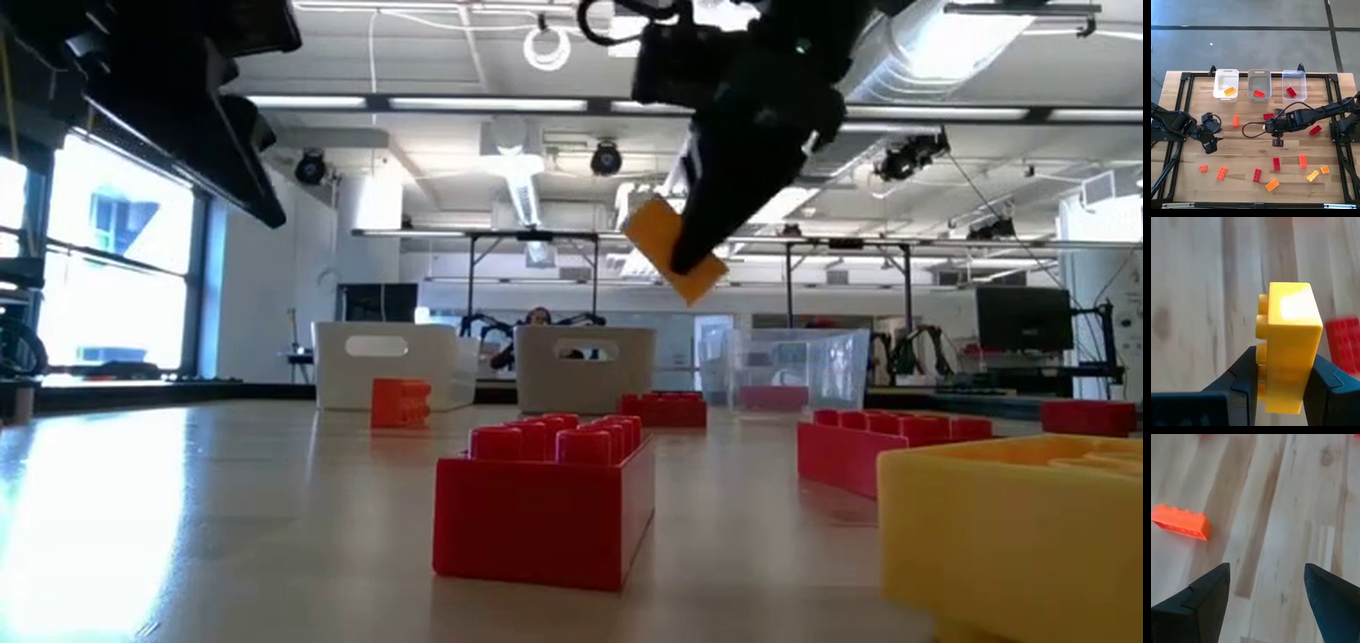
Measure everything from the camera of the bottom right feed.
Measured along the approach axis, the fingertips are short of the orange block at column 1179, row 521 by 0.11 m.
